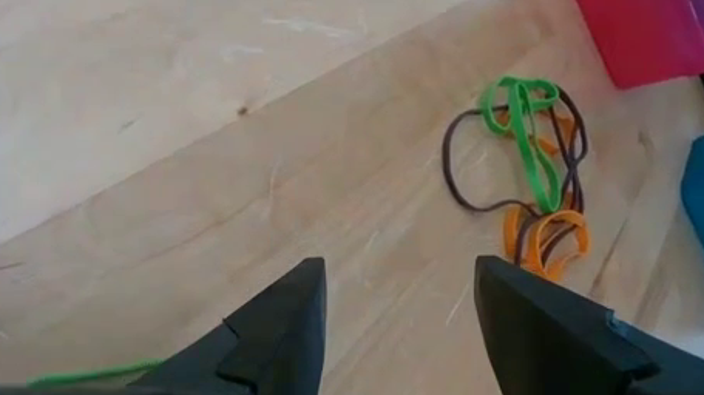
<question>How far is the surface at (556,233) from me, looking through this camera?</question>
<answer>28.6 cm</answer>
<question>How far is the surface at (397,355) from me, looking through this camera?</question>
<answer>20.2 cm</answer>
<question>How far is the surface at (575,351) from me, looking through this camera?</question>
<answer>6.7 cm</answer>
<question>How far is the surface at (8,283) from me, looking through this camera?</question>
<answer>12.7 cm</answer>
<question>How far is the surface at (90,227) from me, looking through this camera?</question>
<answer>14.1 cm</answer>
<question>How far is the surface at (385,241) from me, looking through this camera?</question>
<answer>21.0 cm</answer>
